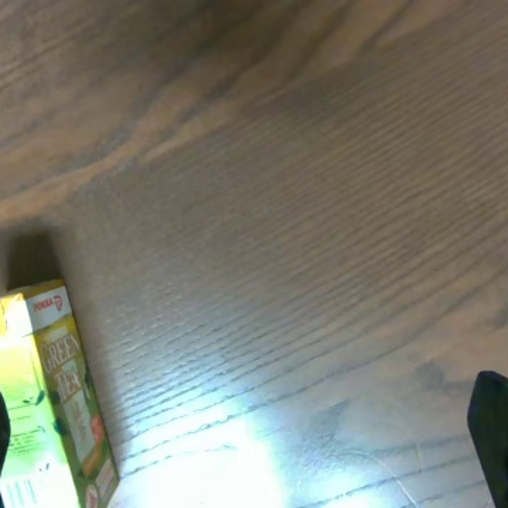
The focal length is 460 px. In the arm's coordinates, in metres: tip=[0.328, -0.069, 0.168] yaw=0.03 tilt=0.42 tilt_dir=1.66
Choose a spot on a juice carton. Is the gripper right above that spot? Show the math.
Juice carton: pixel (17, 336)
Going straight down, the gripper lands at: (237, 308)
Offset right in the picture: about -0.106 m
Offset up in the picture: about -0.007 m
Picture right, in the arm's axes = (cos(yaw), sin(yaw)) = (cos(0.03), sin(0.03)) = (1.000, 0.030)
Picture up, in the arm's axes = (-sin(yaw), cos(yaw)) = (-0.030, 1.000)
Move = offset right * picture right + offset up * picture up = -0.106 * (1.000, 0.030) + (-0.007) * (-0.030, 1.000) = (-0.106, -0.010) m
Target = tip + move = (0.328, -0.069) + (-0.106, -0.010) = (0.222, -0.079) m
Distance to move = sqrt((-0.106)^2 + (-0.010)^2) = 0.106 m
Lined up (within 0.02 m)? 0.106 >= 0.02, so no
